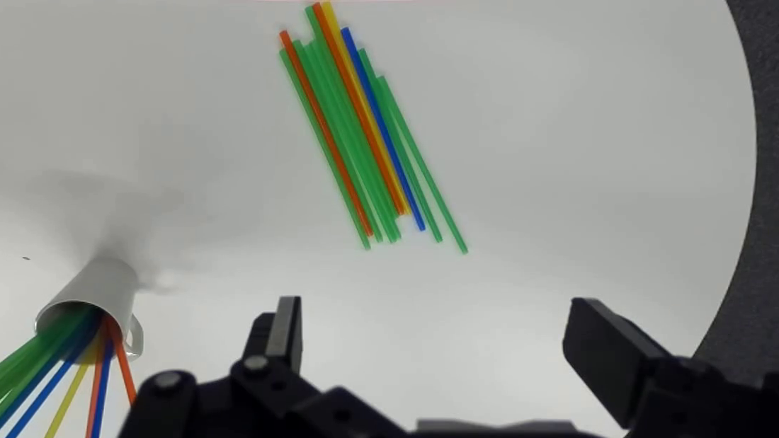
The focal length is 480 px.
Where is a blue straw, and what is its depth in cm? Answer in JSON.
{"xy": [347, 34], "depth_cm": 48.4}
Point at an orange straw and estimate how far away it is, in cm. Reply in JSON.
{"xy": [284, 34], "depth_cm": 47.8}
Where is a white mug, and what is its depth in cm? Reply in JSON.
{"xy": [102, 287], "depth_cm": 51.3}
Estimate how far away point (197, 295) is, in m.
0.61
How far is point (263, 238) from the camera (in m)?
0.58
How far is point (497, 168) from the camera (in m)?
0.57
